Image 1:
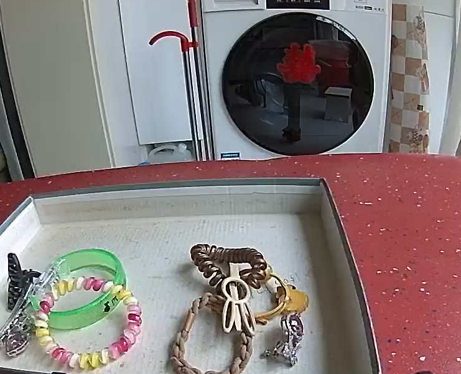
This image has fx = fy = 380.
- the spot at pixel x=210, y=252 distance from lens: 0.28 metres.
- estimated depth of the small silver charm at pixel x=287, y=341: 0.20 metres.
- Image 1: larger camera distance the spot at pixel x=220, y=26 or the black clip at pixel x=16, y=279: The spot at pixel x=220, y=26.
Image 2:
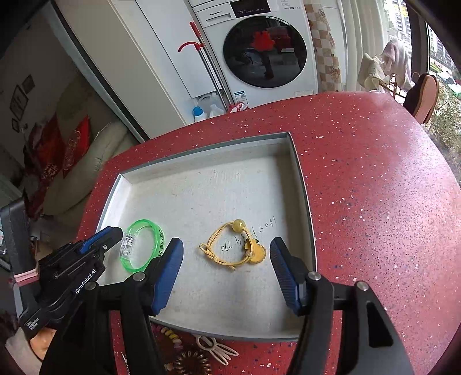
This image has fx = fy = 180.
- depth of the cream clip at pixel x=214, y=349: 0.12 metres.
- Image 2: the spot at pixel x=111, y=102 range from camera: 0.75 metres.
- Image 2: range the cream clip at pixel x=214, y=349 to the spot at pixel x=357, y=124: 0.35 metres.
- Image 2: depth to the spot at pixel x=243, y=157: 0.23 metres.
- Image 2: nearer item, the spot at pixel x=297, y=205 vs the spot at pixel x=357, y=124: The spot at pixel x=297, y=205.
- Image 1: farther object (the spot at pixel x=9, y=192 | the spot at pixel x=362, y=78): The spot at pixel x=362, y=78.
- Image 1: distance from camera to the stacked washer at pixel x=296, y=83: 1.21 metres.
